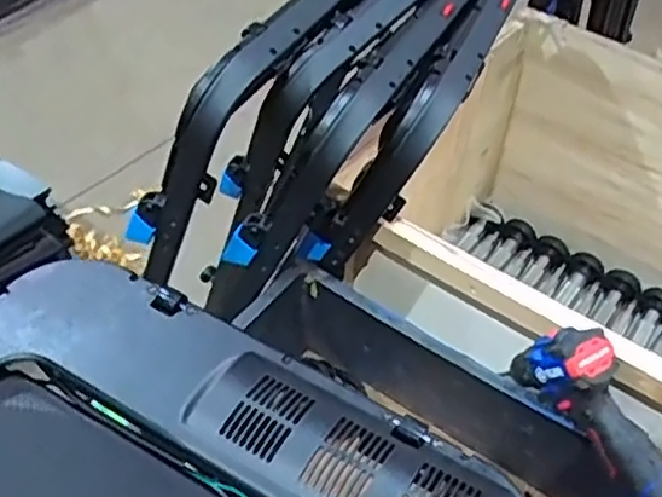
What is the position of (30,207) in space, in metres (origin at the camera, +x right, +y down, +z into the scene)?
(-0.655, -0.089, 1.720)

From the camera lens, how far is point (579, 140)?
4.436 feet

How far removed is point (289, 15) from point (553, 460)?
1.859 feet

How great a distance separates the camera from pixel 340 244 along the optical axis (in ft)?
2.924

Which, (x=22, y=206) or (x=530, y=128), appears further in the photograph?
(x=22, y=206)

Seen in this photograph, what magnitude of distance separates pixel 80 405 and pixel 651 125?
100.3cm

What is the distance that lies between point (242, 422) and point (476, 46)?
485mm

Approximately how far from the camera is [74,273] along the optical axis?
2.230 ft

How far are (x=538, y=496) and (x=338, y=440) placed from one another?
1.439 ft

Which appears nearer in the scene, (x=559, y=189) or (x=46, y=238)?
(x=559, y=189)

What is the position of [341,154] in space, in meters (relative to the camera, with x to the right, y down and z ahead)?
(0.011, -0.095, 0.776)

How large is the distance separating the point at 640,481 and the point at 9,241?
4.771 feet

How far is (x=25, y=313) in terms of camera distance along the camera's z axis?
0.638 meters

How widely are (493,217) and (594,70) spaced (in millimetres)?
329

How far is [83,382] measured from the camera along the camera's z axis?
0.595 m

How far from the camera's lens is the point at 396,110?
80.4cm

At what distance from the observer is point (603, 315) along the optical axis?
4.382 ft

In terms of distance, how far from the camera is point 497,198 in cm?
151.4

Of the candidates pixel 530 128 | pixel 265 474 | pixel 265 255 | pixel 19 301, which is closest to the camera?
pixel 265 474

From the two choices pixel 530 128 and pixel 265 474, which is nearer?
pixel 265 474

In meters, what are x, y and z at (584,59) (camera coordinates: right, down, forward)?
(0.407, -0.303, 1.225)

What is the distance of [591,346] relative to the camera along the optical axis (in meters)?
0.701

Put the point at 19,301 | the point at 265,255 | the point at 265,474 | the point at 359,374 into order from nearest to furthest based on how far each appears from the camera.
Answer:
the point at 265,474, the point at 19,301, the point at 265,255, the point at 359,374
